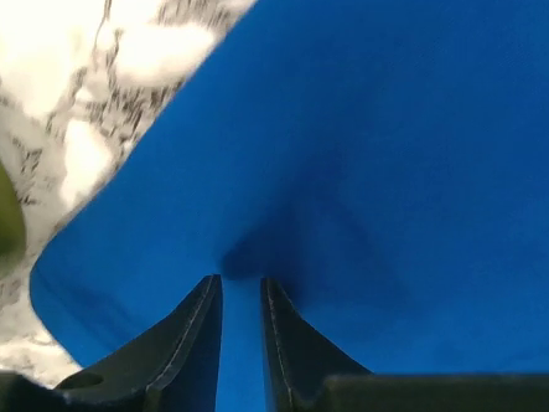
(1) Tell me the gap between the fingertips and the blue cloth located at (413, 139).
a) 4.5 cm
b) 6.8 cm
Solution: b
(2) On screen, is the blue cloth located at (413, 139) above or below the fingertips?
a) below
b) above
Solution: b
